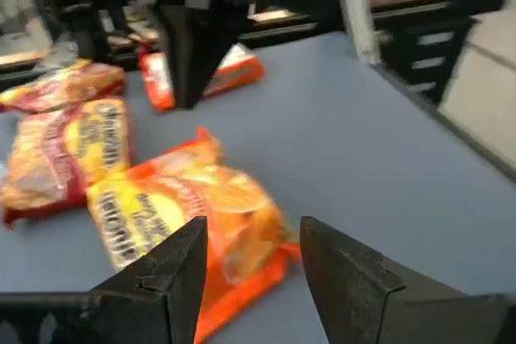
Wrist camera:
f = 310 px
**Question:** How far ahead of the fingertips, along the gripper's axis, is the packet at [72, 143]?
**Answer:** 6 in

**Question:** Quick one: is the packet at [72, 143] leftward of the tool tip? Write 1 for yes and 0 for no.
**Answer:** 1

